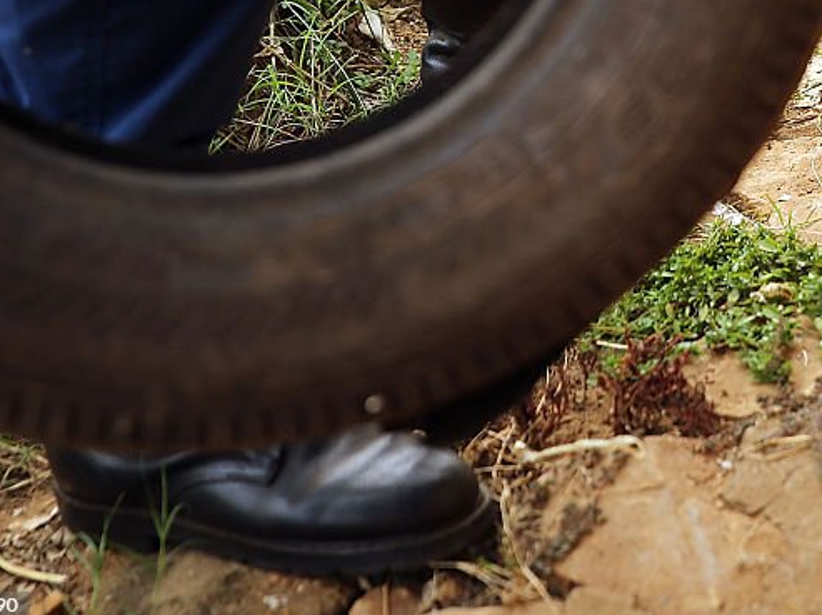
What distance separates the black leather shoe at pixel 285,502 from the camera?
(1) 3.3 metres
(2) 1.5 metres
2
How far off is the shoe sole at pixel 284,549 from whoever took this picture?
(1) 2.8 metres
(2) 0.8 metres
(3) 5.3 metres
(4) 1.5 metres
4
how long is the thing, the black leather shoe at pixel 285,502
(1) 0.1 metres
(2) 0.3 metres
2
